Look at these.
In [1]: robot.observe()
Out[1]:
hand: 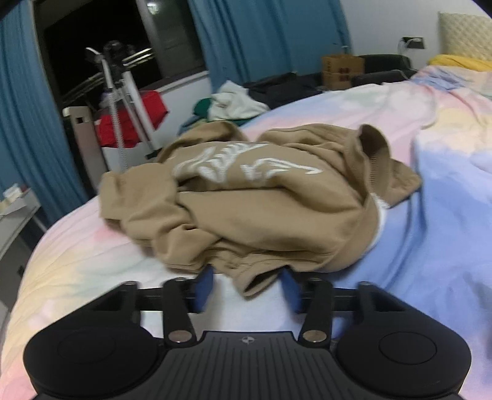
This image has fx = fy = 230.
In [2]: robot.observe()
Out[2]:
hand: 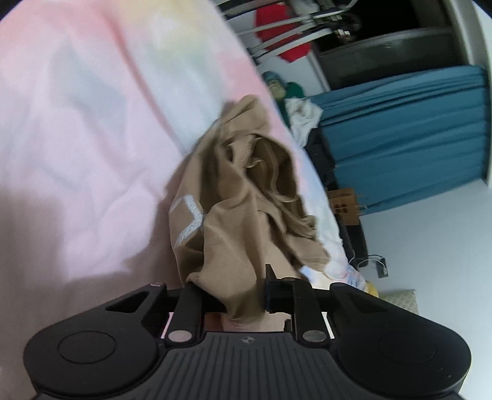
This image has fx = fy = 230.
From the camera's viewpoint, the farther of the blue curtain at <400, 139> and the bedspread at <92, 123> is the blue curtain.
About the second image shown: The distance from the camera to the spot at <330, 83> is 60.4 inches.
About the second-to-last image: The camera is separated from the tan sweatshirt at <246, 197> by 8.1 inches.
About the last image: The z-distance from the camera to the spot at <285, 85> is 55.1 inches.
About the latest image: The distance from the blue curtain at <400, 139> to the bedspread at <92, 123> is 83.4 inches.
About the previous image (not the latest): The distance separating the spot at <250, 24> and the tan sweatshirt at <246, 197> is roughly 65.8 inches.
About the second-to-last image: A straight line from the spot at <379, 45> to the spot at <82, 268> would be 83.8 inches long.
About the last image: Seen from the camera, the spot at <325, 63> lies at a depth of 59.1 inches.
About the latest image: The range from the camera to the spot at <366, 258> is 69.0 inches.
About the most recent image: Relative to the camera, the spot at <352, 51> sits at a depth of 54.4 inches.
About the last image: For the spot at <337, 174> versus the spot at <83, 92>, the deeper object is the spot at <337, 174>.
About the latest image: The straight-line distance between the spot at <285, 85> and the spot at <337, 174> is 37.1 inches.
